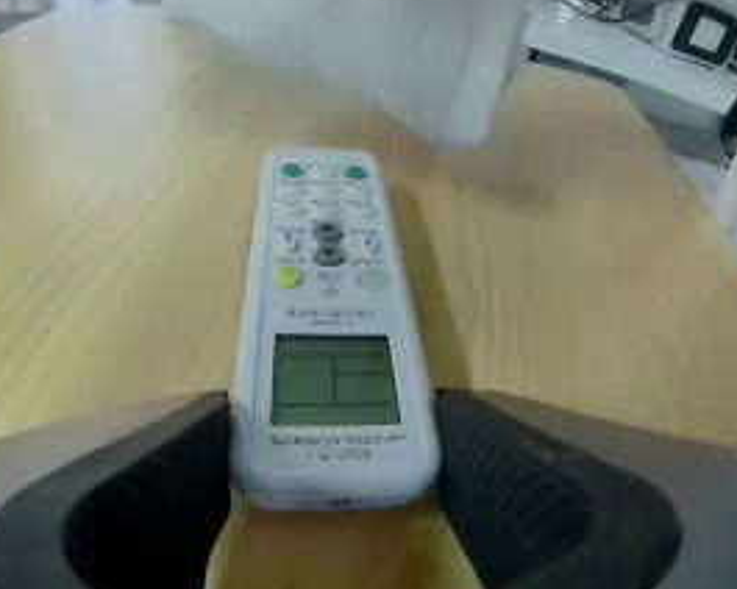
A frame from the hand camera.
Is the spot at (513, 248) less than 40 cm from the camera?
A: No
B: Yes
B
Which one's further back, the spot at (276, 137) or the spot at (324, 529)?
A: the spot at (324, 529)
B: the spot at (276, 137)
B
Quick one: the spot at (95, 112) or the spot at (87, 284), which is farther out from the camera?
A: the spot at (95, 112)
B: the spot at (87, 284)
A
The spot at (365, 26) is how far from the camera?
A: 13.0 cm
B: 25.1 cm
A
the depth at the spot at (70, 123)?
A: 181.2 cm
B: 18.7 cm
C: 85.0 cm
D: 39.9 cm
B
